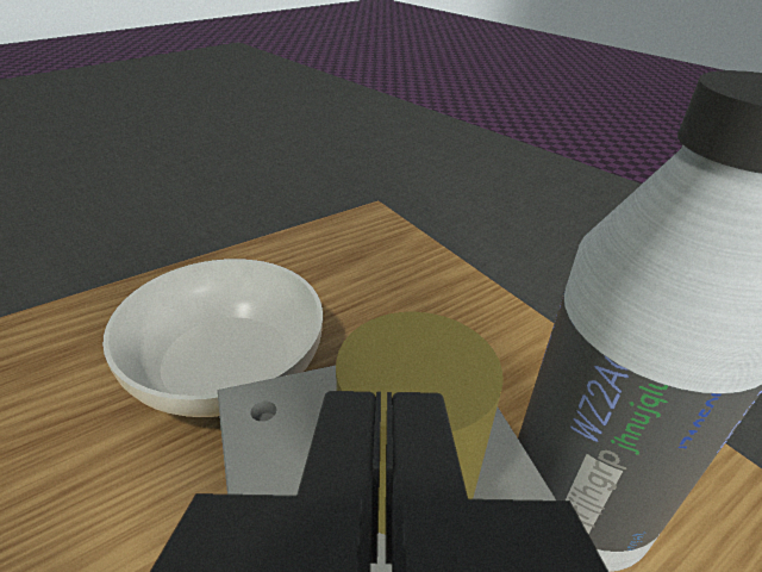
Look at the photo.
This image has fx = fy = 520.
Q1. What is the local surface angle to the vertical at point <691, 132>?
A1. about 0 deg

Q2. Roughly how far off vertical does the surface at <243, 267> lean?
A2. about 7 deg

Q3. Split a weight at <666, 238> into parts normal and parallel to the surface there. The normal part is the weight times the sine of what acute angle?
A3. about 26 deg

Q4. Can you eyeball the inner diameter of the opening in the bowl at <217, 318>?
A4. about 9.2 cm

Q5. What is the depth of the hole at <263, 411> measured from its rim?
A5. about 0.6 cm

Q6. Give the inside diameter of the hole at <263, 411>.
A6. about 0.9 cm

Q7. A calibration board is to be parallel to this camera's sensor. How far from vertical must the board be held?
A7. about 37 deg

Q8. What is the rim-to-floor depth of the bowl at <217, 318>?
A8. about 2.6 cm

